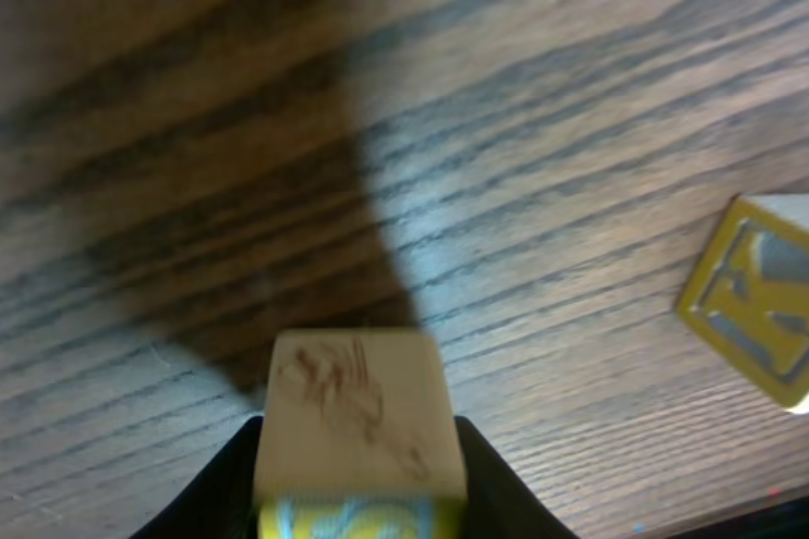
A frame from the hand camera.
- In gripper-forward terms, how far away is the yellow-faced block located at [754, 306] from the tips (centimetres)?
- 0.8 cm
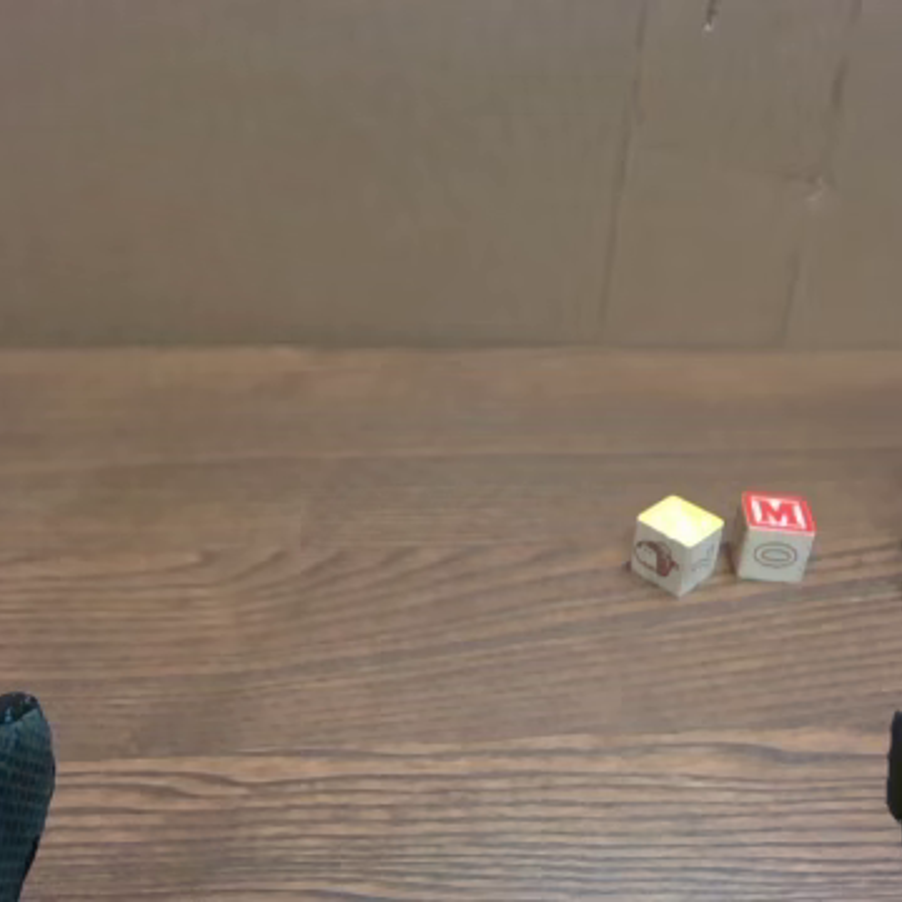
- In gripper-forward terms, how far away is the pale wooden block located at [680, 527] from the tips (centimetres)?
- 25.0 cm
